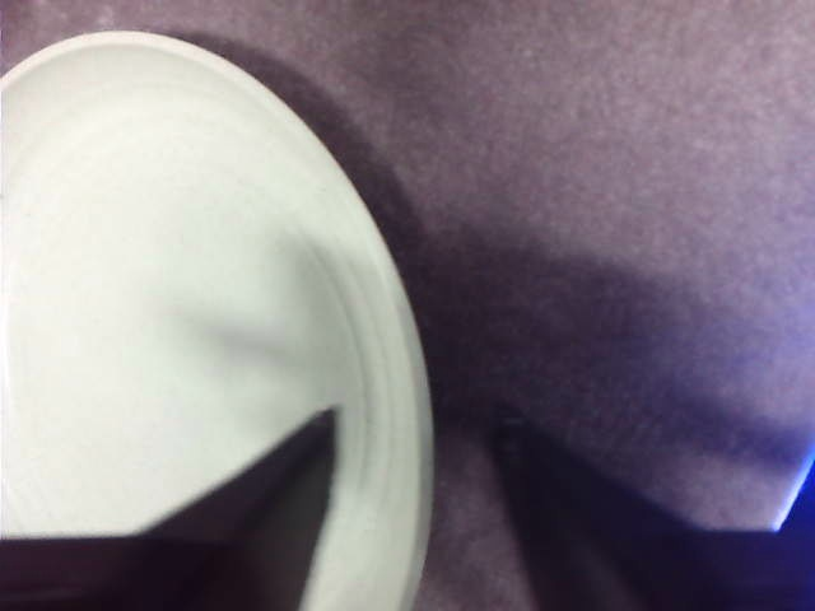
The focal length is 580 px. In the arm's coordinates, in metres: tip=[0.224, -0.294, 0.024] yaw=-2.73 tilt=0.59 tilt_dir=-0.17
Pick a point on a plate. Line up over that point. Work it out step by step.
Plate: pixel (167, 280)
Going straight down, the gripper lands at: (416, 423)
Offset right in the picture ≈ -0.084 m
Offset up in the picture ≈ 0.033 m
Picture right, in the arm's axes = (cos(yaw), sin(yaw)) = (cos(-2.73), sin(-2.73)) = (-0.916, -0.400)
Picture up, in the arm's axes = (-sin(yaw), cos(yaw)) = (0.400, -0.916)
Move = offset right * picture right + offset up * picture up = -0.084 * (-0.916, -0.400) + 0.033 * (0.400, -0.916) = (0.090, 0.003) m
Target = tip + move = (0.224, -0.294) + (0.090, 0.003) = (0.314, -0.291) m
Length of the move = sqrt(0.090^2 + 0.003^2) = 0.090 m
Lined up before moving (within 0.02 m)? 0.090 >= 0.02, so no
